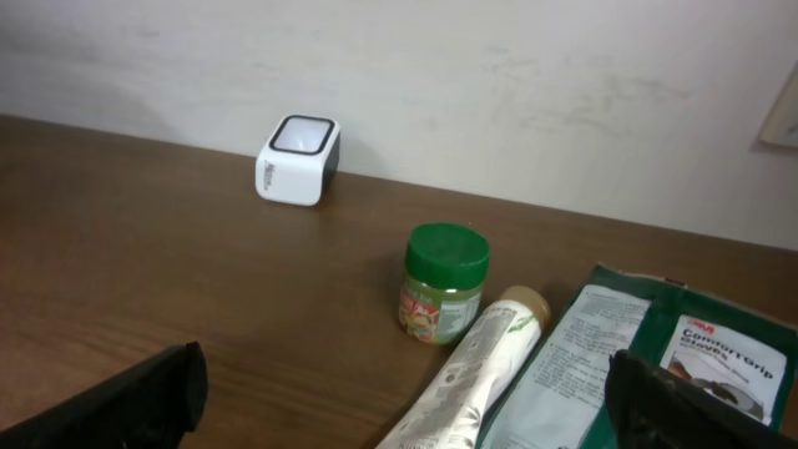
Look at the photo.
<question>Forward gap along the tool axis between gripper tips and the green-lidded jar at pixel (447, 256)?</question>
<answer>I'd say 0.197 m.</answer>
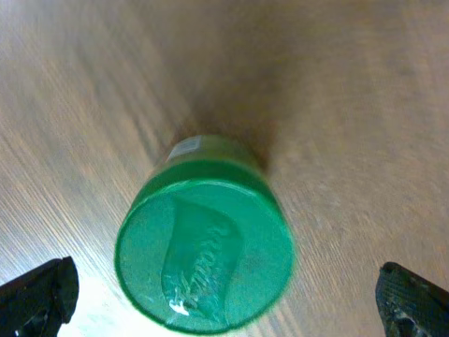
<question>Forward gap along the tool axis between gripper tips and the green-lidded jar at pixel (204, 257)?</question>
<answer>I'd say 0.013 m.</answer>
